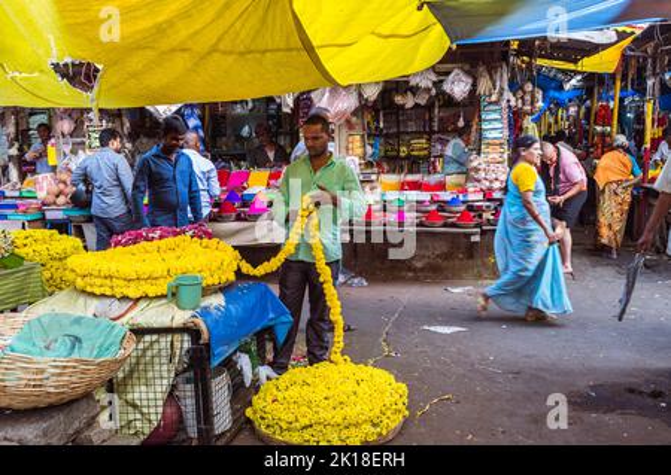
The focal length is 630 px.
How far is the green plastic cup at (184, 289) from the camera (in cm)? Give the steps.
Edge pixels: (184, 274), (184, 310)
True size ≈ 19.3 cm
Size in the image = 310 − 274 = 36 px
Distance from the camera = focal length × true size ÷ size in the image = 630 × 19.3 ÷ 36 = 337.8 cm
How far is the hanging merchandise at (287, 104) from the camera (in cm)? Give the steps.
Edge pixels: (287, 93), (287, 113)
True size ≈ 29.1 cm
Size in the image = 113 − 93 = 20 px
Distance from the camera = focal length × true size ÷ size in the image = 630 × 29.1 ÷ 20 = 916.6 cm
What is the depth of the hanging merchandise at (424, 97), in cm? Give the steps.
Edge pixels: (414, 94), (434, 94)
True size ≈ 29.4 cm
Size in the image = 434 − 414 = 20 px
Distance from the camera = focal length × true size ÷ size in the image = 630 × 29.4 ÷ 20 = 926.1 cm
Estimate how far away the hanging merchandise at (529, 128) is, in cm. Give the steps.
Edge pixels: (525, 116), (538, 138)
True size ≈ 38.7 cm
Size in the image = √((538 − 525)² + (138 − 116)²) = 26 px
Distance from the camera = focal length × true size ÷ size in the image = 630 × 38.7 ÷ 26 = 937.7 cm
